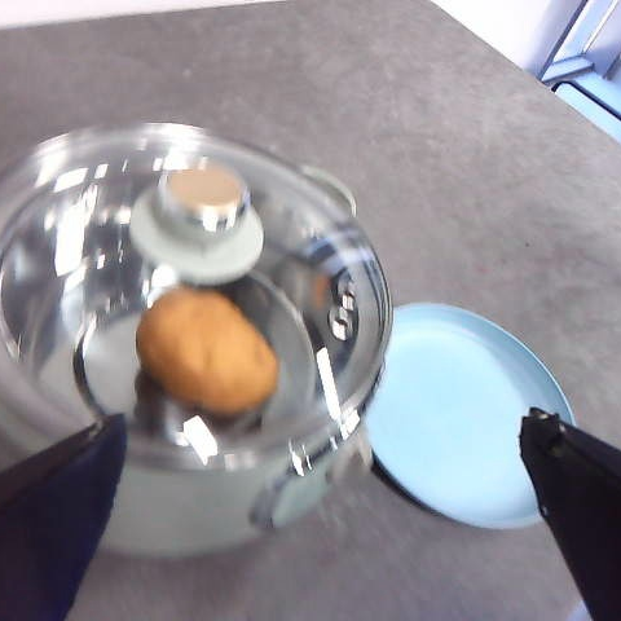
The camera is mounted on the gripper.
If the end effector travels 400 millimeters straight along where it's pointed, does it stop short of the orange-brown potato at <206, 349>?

nope

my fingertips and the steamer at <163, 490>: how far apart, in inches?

The gap is 1.5 inches.

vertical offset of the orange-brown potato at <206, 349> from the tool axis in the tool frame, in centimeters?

Shift 7.3 centimeters down.

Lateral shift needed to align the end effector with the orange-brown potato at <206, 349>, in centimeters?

Just about 7.2 centimeters left.

